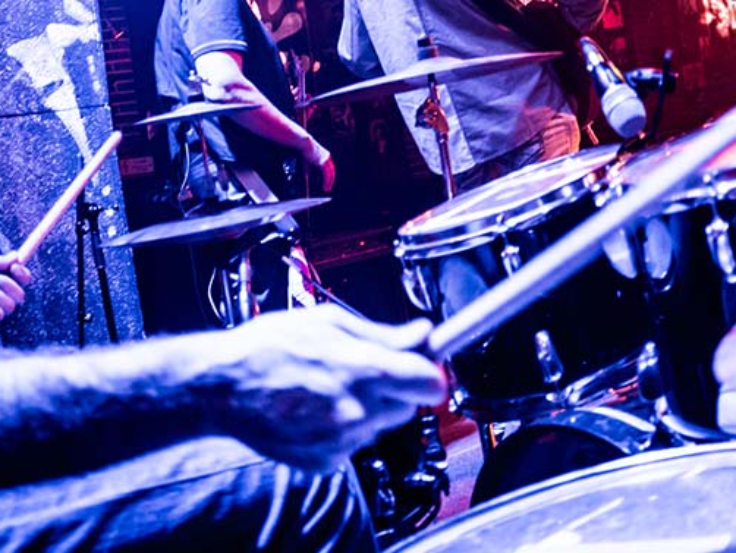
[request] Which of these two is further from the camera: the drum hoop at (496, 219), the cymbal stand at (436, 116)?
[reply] the cymbal stand
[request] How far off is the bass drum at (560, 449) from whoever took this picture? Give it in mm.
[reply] 1738 mm
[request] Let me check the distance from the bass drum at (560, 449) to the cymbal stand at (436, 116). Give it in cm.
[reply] 87.2 cm
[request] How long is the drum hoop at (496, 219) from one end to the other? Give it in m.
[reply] 0.297 m
